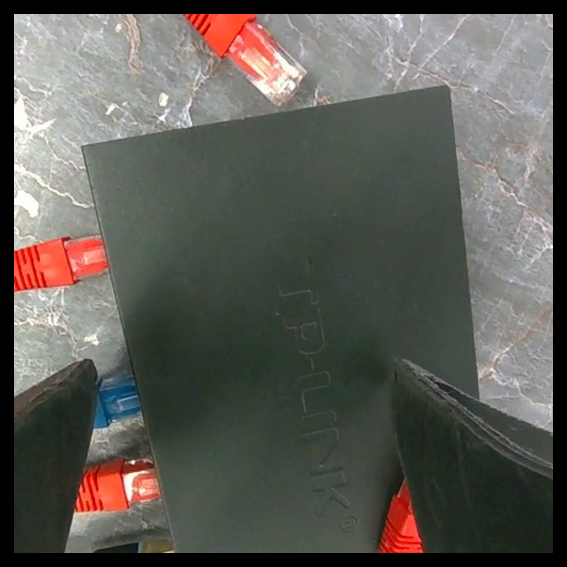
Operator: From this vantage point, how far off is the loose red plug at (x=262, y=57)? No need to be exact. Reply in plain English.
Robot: The depth is 0.15 m.
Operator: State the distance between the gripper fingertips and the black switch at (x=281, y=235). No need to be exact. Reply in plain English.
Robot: About 0.04 m.
